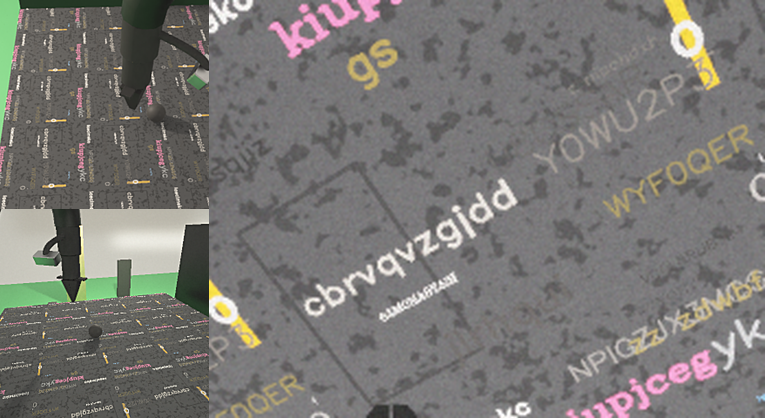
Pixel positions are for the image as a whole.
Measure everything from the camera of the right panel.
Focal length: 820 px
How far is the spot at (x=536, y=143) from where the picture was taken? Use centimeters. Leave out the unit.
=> 25.2
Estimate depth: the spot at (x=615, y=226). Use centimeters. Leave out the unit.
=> 26.7
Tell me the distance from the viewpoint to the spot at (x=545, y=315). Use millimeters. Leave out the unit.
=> 277
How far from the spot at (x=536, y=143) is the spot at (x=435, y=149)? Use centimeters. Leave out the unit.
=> 3.0
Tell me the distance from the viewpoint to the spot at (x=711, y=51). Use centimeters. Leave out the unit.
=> 24.8
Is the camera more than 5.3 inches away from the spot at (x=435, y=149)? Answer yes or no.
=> yes
